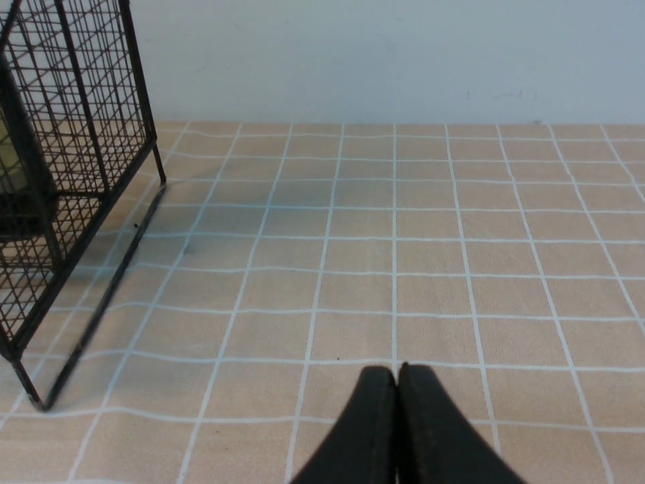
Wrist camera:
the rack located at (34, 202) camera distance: 13.8 in
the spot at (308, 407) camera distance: 13.1 in
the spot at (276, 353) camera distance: 14.5 in
